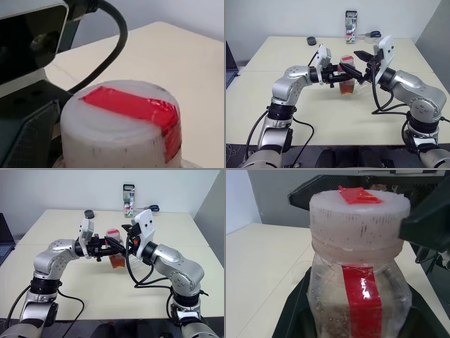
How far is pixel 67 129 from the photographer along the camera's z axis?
0.306 feet

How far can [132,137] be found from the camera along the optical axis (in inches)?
3.23

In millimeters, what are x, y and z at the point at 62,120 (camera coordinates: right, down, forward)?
(-16, 12, 99)

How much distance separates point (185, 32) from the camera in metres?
0.786

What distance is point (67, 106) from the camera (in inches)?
4.13

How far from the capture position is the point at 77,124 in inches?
3.62

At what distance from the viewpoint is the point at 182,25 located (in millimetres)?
801

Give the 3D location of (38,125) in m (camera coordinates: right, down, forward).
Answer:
(-0.020, 0.012, 0.085)

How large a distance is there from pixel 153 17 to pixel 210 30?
0.180 m

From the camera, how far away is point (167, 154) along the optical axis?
3.42 inches

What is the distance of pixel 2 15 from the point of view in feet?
0.337

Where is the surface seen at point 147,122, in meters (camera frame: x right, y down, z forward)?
(0.010, 0.011, 0.086)

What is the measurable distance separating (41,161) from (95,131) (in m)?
0.017

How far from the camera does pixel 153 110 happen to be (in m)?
0.090
